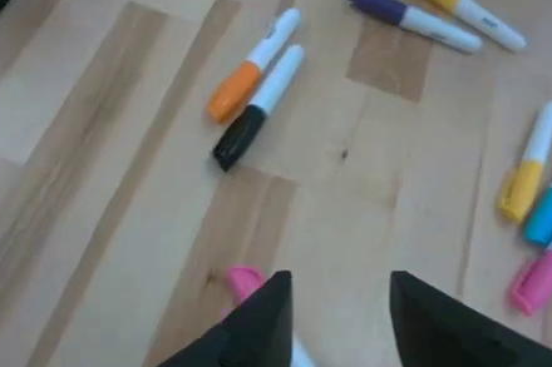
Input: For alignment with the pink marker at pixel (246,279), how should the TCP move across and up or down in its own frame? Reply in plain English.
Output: To center the pink marker at pixel (246,279) on the tool axis, the gripper moves 3.6 cm left and 3.5 cm down.
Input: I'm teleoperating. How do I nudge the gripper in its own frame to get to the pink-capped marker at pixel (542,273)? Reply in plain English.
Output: Move the gripper 11.0 cm right, 4.4 cm down and 8.6 cm forward.
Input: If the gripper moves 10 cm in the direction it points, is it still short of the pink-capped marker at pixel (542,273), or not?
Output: No
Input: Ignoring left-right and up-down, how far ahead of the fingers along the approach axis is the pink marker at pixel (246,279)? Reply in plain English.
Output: 6.5 cm.
